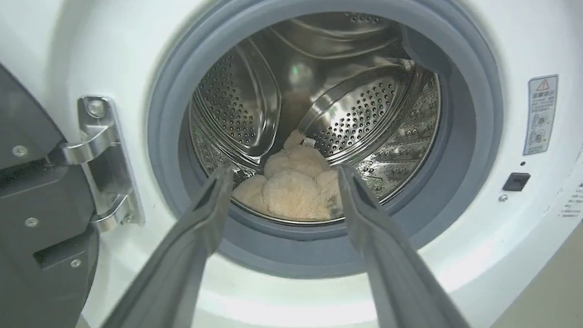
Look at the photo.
<question>From where this photo was taken, how far away is the cream plush laundry at pixel 290,189? [m]</question>
<answer>0.455</answer>
<question>Tell me if the spot at pixel 444,220 is farther away than the spot at pixel 49,261.</question>
<answer>Yes</answer>
<question>Taking 0.4 m as the threshold, is the spot at pixel 411,210 beyond it from the camera?</question>
<answer>No</answer>
